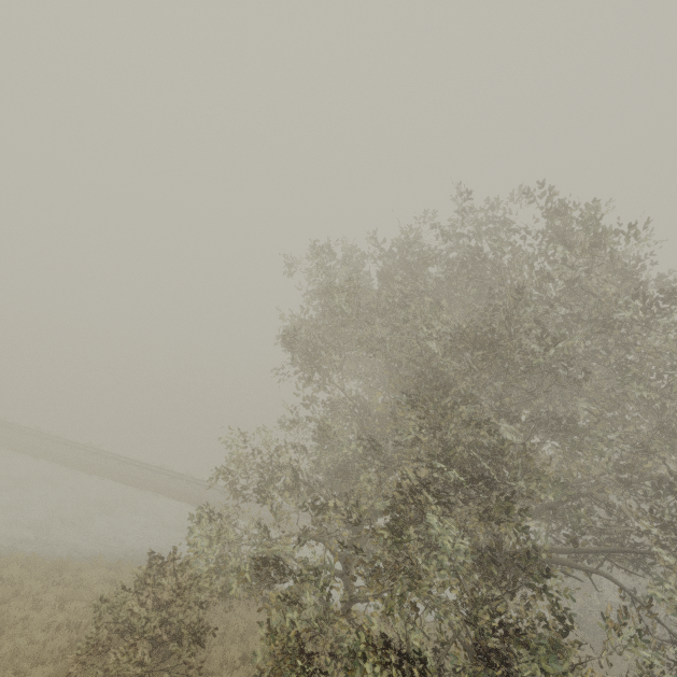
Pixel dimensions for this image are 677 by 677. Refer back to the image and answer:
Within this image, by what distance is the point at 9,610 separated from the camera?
9.71 metres

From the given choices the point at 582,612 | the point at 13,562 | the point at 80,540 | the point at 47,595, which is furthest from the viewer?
the point at 582,612

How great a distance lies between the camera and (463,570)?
24.6 feet

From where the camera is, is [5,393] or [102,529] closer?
[102,529]

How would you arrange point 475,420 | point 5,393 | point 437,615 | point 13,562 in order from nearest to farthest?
point 475,420 → point 437,615 → point 13,562 → point 5,393

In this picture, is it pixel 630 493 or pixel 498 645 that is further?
pixel 630 493

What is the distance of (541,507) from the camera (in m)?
9.61

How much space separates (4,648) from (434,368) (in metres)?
13.0

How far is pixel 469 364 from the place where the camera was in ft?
25.8

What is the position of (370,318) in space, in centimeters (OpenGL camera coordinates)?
(105, 66, -1098)

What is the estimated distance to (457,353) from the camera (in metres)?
8.41

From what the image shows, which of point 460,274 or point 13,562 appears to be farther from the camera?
point 13,562

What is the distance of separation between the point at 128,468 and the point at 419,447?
28358 millimetres

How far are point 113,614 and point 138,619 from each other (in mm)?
773

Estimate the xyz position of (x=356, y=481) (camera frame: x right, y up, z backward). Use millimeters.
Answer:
(675, -5111, -12337)

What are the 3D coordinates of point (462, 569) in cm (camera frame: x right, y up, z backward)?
(266, -494, -738)

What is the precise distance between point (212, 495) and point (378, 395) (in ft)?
79.9

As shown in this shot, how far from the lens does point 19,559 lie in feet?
40.5

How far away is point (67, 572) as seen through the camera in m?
12.6

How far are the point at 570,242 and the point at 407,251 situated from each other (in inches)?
179

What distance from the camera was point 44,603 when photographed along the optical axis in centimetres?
1097

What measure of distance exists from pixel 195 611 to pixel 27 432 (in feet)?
96.5
